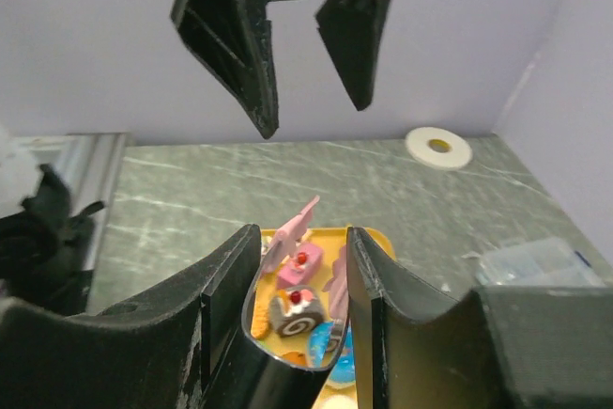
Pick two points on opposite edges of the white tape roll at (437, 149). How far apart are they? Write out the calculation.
Actual size: about 12.3 cm
Opposite edges: (405, 137), (470, 159)
Apparent size = sqrt((470 - 405)^2 + (159 - 137)^2) = 69 px
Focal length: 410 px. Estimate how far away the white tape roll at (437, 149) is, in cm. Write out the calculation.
Distance = focal length * actual size / apparent size = 410 * 12.3 / 69 = 73.1 cm
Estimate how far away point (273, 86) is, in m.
0.219
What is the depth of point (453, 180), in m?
0.698
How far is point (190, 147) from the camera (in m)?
0.687
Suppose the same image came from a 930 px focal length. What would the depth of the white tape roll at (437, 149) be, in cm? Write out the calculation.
Distance = focal length * actual size / apparent size = 930 * 12.3 / 69 = 165.8 cm
